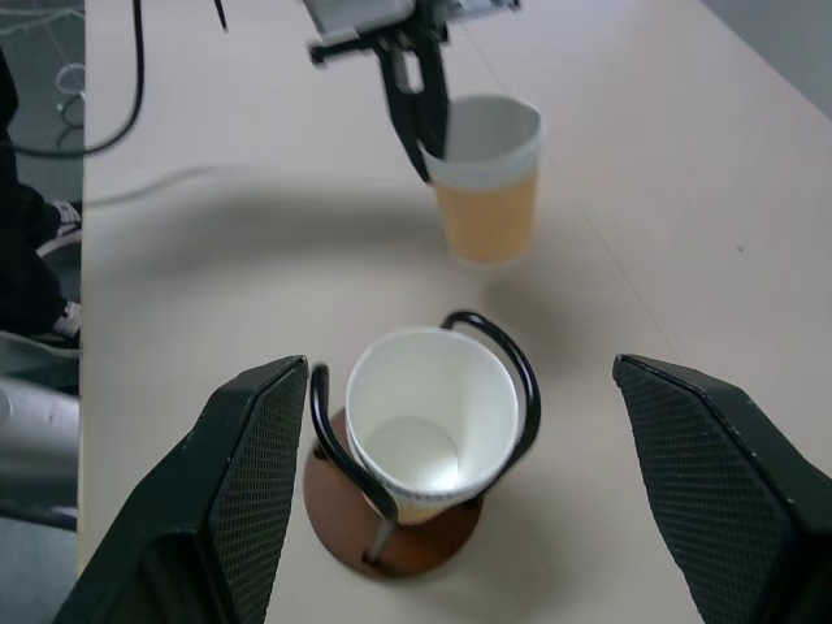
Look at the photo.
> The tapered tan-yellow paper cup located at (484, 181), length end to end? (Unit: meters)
It comes to about 0.109 meters.
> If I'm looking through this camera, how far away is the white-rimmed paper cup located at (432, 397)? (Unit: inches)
Somewhere near 10.9 inches.
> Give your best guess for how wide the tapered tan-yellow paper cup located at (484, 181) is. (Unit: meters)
0.065 meters
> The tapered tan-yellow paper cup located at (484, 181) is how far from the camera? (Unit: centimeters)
That's 29.0 centimeters.
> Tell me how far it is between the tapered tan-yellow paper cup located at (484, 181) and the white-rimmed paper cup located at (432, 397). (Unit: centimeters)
Around 12.4 centimeters.
